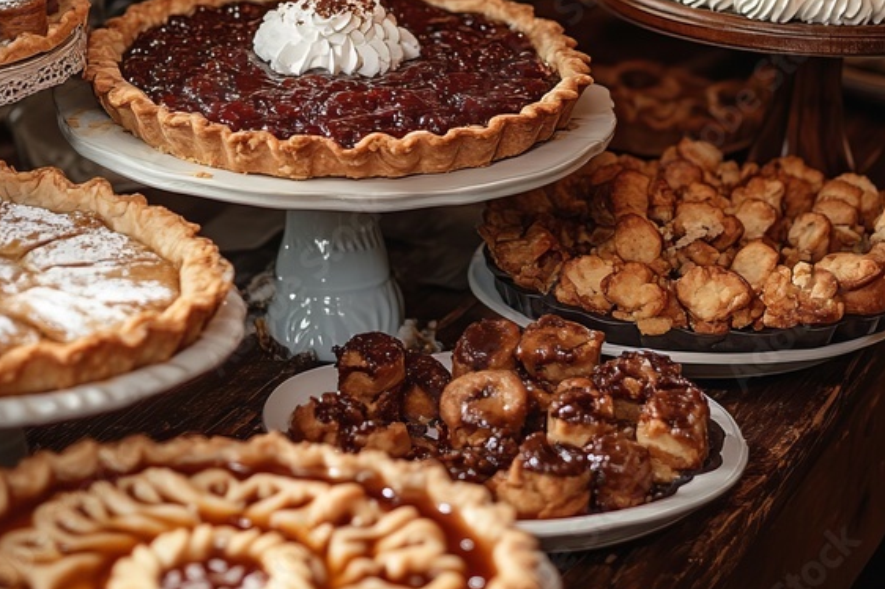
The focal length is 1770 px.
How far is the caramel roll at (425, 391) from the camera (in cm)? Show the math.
Edge pixels: (430, 353), (421, 423)
True span ≈ 7.9 cm
Apparent span = √((430 − 421)² + (423 − 353)²) = 71 px
Depth = focal length × true span / apparent span = 1770 × 7.9 / 71 = 196.9 cm
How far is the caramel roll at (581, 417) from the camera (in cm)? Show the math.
Edge pixels: (581, 377), (581, 448)
True span ≈ 7.5 cm
Apparent span = 448 − 377 = 71 px
Depth = focal length × true span / apparent span = 1770 × 7.5 / 71 = 187.0 cm
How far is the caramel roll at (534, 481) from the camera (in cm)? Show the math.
Edge pixels: (489, 481), (591, 480)
True span ≈ 10.3 cm
Apparent span = √((591 − 489)² + (481 − 480)²) = 102 px
Depth = focal length × true span / apparent span = 1770 × 10.3 / 102 = 178.7 cm
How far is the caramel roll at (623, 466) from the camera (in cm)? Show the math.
Edge pixels: (618, 430), (618, 510)
True span ≈ 8.2 cm
Apparent span = 510 − 430 = 80 px
Depth = focal length × true span / apparent span = 1770 × 8.2 / 80 = 181.4 cm
